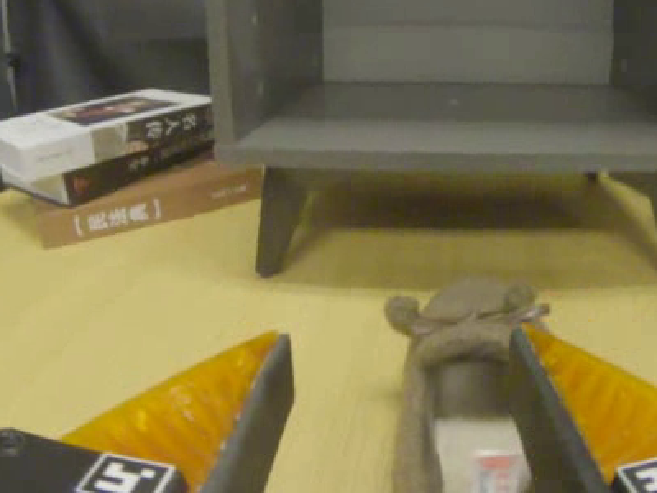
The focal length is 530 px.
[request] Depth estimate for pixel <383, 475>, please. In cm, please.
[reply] 22.1 centimeters
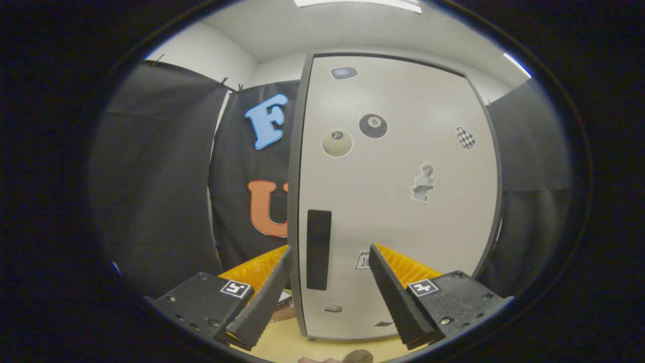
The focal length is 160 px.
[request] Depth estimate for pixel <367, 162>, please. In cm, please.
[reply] 20.8 centimeters
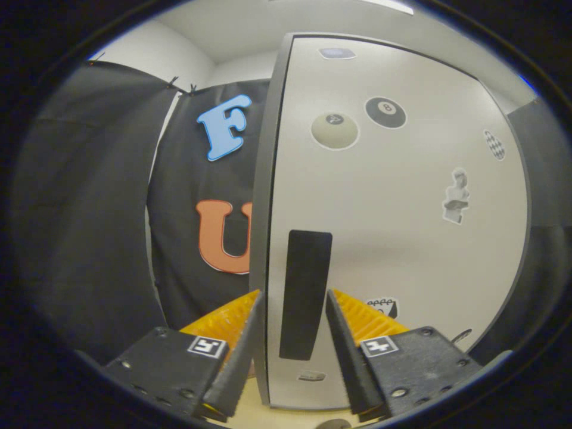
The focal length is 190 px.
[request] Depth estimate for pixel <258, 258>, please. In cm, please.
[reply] 14.9 centimeters
